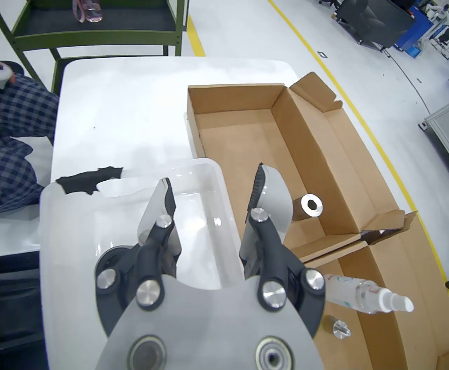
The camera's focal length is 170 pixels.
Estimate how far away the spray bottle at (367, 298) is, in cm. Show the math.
Actual size ≈ 3.9 cm
Edge pixels: (365, 313), (371, 280)
Size in the image = sqrt((371 - 365)^2 + (313 - 280)^2) = 34 px
Distance = focal length * actual size / size in the image = 170 * 3.9 / 34 = 19.5 cm
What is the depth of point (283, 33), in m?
1.899
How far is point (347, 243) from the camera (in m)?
0.239
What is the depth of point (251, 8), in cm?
198.9
